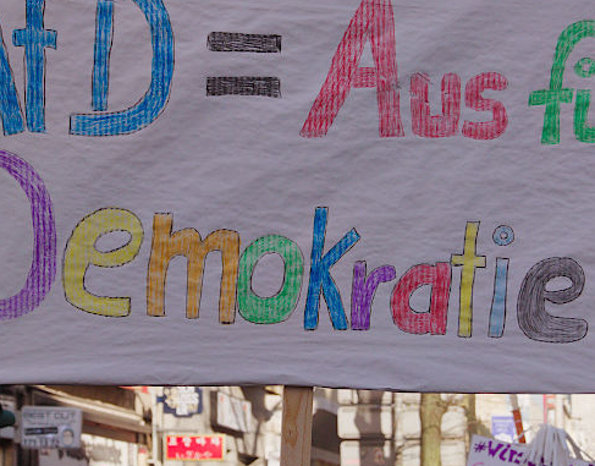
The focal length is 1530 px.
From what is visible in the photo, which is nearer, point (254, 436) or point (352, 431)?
point (352, 431)

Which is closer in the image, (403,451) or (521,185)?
(521,185)

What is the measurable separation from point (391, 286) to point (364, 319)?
11cm

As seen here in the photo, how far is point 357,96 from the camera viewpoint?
4.19 meters

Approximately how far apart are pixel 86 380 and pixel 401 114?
3.64 ft

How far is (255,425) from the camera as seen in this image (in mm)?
42610

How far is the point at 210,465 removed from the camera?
38.8m

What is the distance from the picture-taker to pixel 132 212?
4111 millimetres

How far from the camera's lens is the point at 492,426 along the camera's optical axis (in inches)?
1733

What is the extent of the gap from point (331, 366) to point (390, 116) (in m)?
0.70

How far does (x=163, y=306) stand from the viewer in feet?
13.4

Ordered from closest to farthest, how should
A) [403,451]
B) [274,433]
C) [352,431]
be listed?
1. [352,431]
2. [403,451]
3. [274,433]

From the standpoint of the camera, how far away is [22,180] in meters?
4.12

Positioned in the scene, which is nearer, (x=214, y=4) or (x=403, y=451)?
(x=214, y=4)

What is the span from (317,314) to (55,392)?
2459 cm

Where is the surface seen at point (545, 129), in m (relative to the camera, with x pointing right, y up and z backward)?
(0.68, 0.28, -4.20)

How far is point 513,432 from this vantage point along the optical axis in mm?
44288

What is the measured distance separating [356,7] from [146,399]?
3065 centimetres

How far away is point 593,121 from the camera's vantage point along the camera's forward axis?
4.22 m

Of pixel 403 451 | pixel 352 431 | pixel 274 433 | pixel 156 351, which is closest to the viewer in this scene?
pixel 156 351

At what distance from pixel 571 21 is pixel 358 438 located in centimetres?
2522

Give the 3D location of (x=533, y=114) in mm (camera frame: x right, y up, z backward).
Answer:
(647, 325, -4212)

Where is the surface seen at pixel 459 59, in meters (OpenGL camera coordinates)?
(0.45, 0.48, -4.21)
